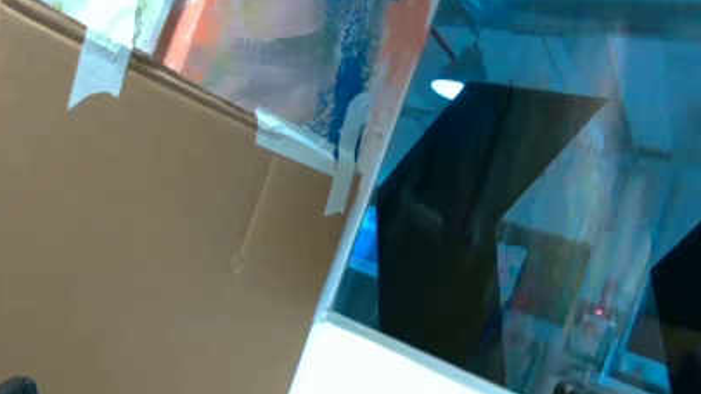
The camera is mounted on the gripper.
Between point [115, 52] and point [599, 218], which is nearer the lens? -> I'd say point [115, 52].
Between point [19, 227] and point [636, 208], which is nearer the lens? -> I'd say point [19, 227].
Between point [620, 165] and point [147, 355], which is nearer the lens? -> I'd say point [147, 355].
Range to point [648, 355] in cm? -> Looks like 72.2 centimeters.
If you stretched a string from point [19, 227] straight to point [599, 218], how long would it be in cm? -> approx 69.0 centimeters
